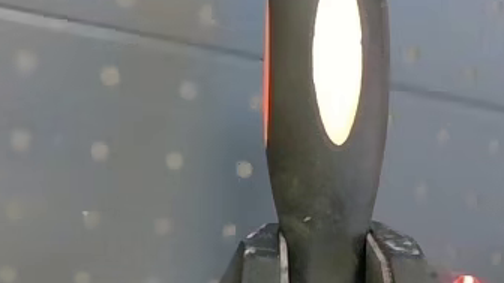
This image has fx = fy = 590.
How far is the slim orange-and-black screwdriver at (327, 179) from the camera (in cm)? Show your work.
Physical span ~ 2.0 cm
Opposite edges: (272, 179), (377, 179)
Span in the image = 377 - 272 = 105 px
Depth = focal length * physical span / span in the image = 590 * 2.0 / 105 = 11.2 cm
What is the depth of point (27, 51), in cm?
17.5
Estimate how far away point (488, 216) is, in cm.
25.0
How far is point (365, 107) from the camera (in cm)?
11.1
